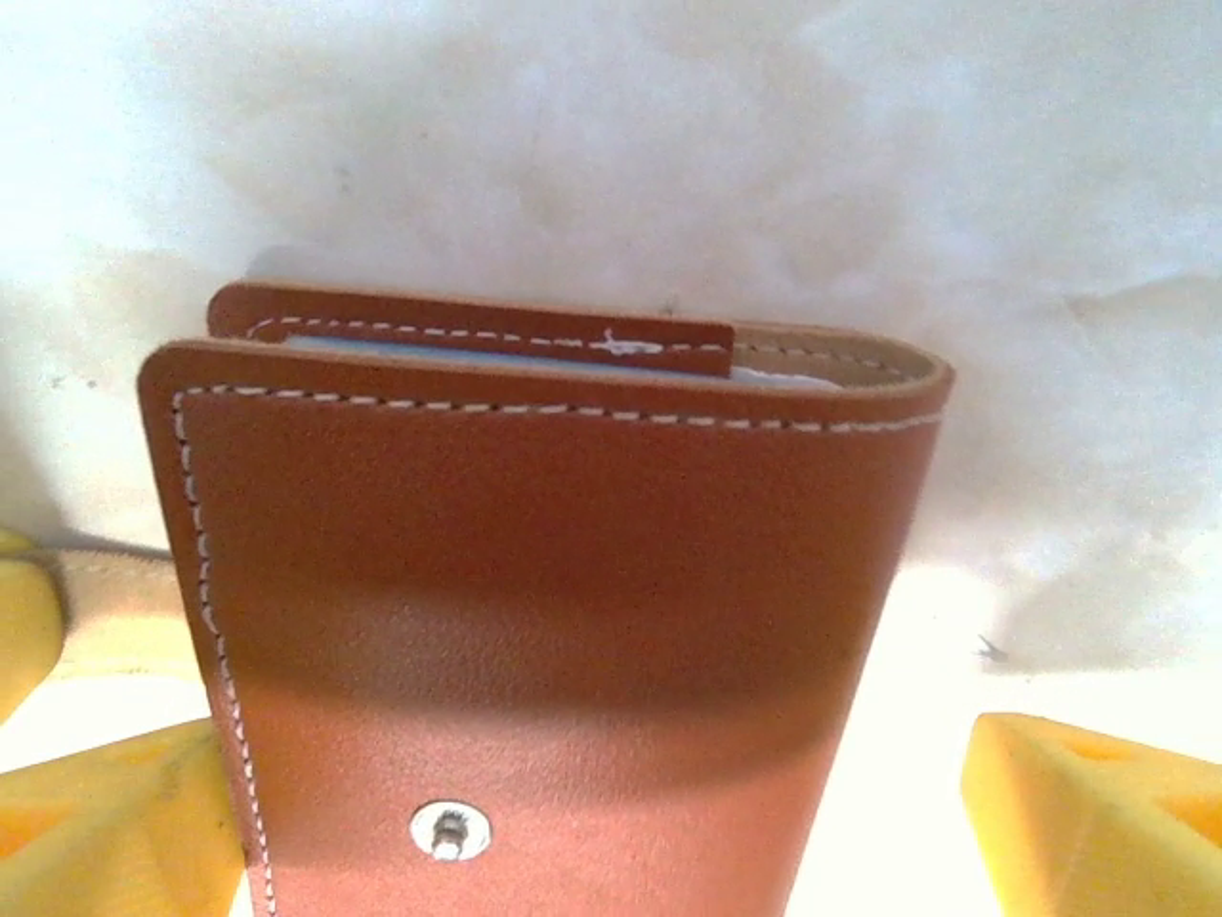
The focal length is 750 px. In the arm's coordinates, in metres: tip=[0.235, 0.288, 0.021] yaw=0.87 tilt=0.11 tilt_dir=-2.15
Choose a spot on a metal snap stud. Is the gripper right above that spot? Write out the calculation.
Metal snap stud: pixel (449, 831)
Going straight down, the gripper lands at: (616, 750)
Offset right in the picture ≈ -0.016 m
Offset up in the picture ≈ 0.003 m
Picture right, in the arm's axes = (cos(yaw), sin(yaw)) = (cos(0.87), sin(0.87)) = (0.645, 0.764)
Picture up, in the arm's axes = (-sin(yaw), cos(yaw)) = (-0.764, 0.645)
Move = offset right * picture right + offset up * picture up = -0.016 * (0.645, 0.764) + 0.003 * (-0.764, 0.645) = (-0.013, -0.010) m
New position = tip + move = (0.235, 0.288) + (-0.013, -0.010) = (0.222, 0.278) m
Distance to move = sqrt((-0.013)^2 + (-0.010)^2) = 0.016 m
Lined up (within 0.02 m)? 0.016 < 0.02, so yes
